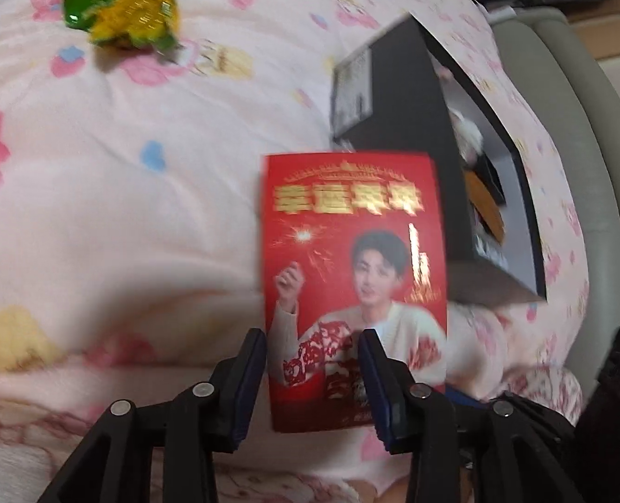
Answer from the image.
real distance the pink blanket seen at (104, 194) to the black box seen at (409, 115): 18.0 centimeters
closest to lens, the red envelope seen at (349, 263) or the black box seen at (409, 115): the red envelope
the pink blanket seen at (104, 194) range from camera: 10.1 centimeters
